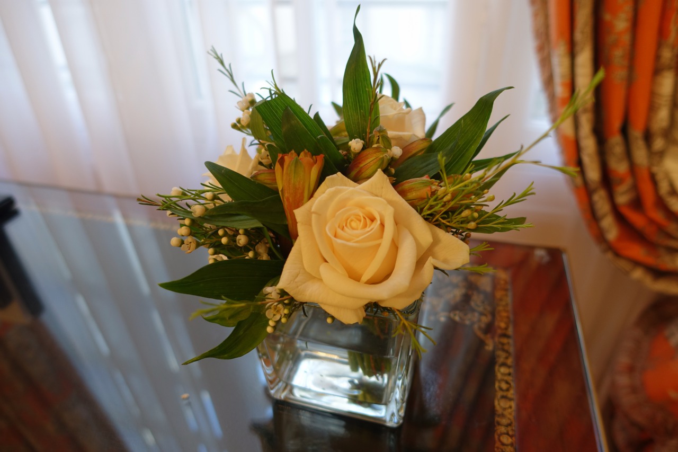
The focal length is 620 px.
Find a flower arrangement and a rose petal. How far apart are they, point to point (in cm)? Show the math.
Flower arrangement: pixel (338, 207), depth ≈ 32.3 cm
Rose petal: pixel (383, 286), depth ≈ 31.7 cm
Difference in the image plane ≈ 4.7 cm
Depth difference = 32.3 - 31.7 = 0.6 cm
Distance = √(difference in the image plane² + depth difference²) = √(4.7² + 0.6²) = 4.7 cm
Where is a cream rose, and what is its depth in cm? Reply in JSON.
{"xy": [365, 248], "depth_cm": 31.9}
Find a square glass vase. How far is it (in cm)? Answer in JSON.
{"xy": [341, 364], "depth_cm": 41.7}
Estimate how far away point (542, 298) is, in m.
0.561
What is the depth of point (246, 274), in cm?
35.6
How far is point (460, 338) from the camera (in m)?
0.514
